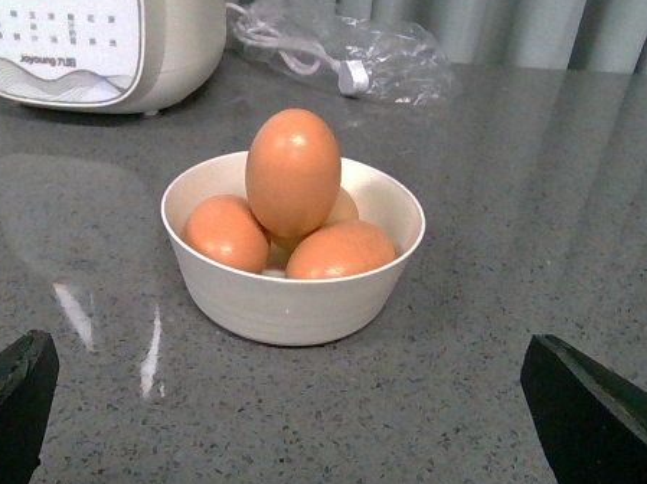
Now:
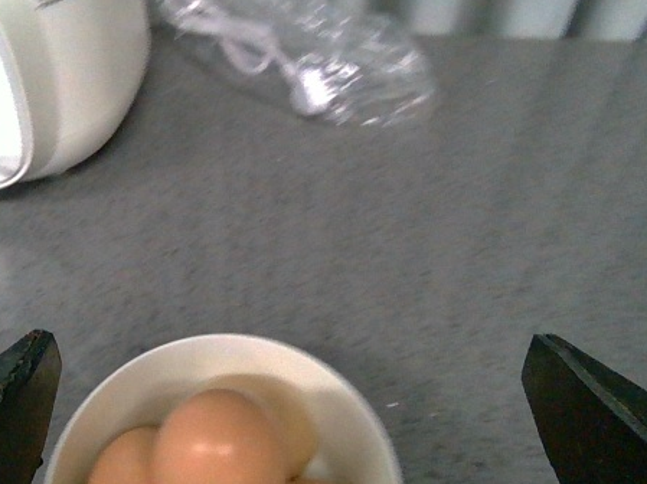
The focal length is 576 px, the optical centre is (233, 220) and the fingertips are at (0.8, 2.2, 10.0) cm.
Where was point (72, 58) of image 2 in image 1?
[178, 10]
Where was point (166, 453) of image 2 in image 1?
[253, 158]
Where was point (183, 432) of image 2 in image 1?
[267, 139]
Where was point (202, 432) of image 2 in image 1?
[282, 133]
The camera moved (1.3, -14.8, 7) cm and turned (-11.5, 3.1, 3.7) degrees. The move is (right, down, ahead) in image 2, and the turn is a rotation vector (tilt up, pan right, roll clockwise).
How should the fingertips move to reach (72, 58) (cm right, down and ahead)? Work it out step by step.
Match in image 1: (178, 10)
Lens distortion: small
With the camera's turn undone = (178, 10) rotated by (11.5, -3.1, -3.7) degrees = (120, -130)
Parallax in y = -130 - 58 = -188 px
Pixels from centre = -130 - 220 = -350 px
Depth = (focal length * move down - pixels from centre * move ahead) / parallax = (576 * (-14.8) - (-350) * 7) / (-188) = (-8524.8 - (-2450)) / (-188) = -6074.8 / (-188) = 32.3 cm
Right of the camera = (x - centre x) * depth / focal length = (72 - 233) * 32.3 / 576 = -9.0 cm
Down from the camera = (y - centre y) * depth / focal length = (58 - 220) * 32.3 / 576 = -9.1 cm
Offset = (right, down, depth) - fingertips = (-9.0, -9.1, 32.3) - (0.8, 2.2, 10.0) = (-9.8, -11.3, 22.3) cm
Between the fingers? no
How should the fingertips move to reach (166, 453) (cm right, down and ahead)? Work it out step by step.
Match in image 1: (253, 158)
Lens distortion: small
With the camera's turn undone = (253, 158) rotated by (11.5, -3.1, -3.7) degrees = (214, 37)
Parallax in y = 37 - 453 = -416 px
Pixels from centre = 37 - 220 = -183 px
Depth = (focal length * move down - pixels from centre * move ahead) / parallax = (576 * (-14.8) - (-183) * 7) / (-416) = (-8524.8 - (-1281)) / (-416) = -7243.8 / (-416) = 17.4 cm
Right of the camera = (x - centre x) * depth / focal length = (166 - 233) * 17.4 / 576 = -2.0 cm
Down from the camera = (y - centre y) * depth / focal length = (453 - 220) * 17.4 / 576 = 7.0 cm
Offset = (right, down, depth) - fingertips = (-2.0, 7.0, 17.4) - (0.8, 2.2, 10.0) = (-2.8, 4.8, 7.4) cm
Between the fingers? no
